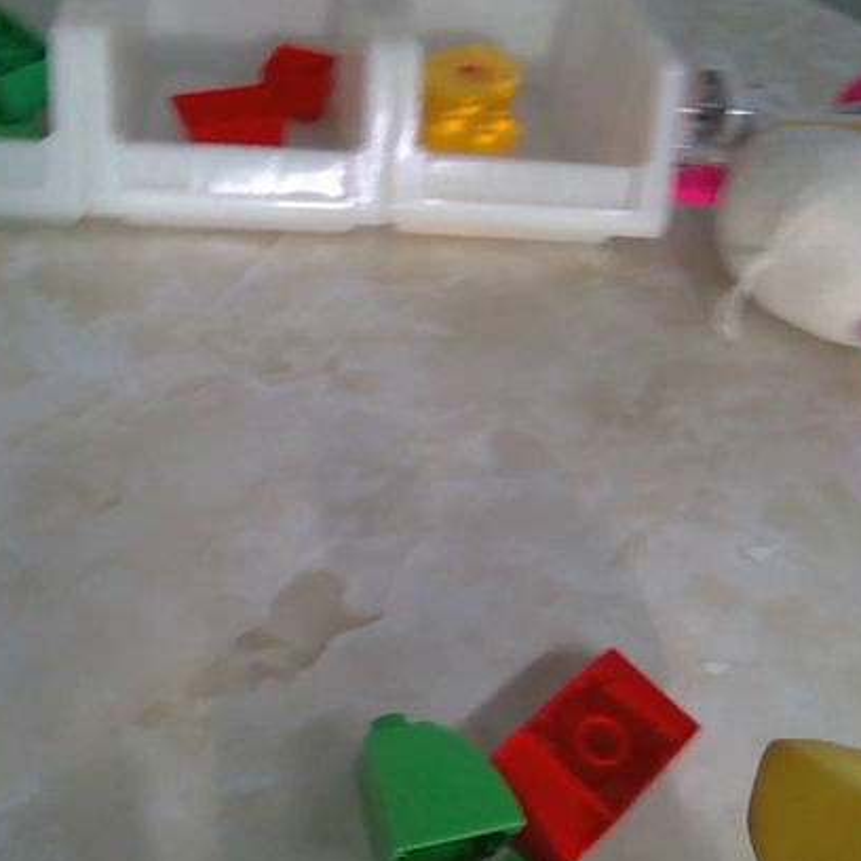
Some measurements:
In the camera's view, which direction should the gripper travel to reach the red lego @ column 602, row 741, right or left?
right

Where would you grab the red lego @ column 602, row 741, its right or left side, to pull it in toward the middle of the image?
left

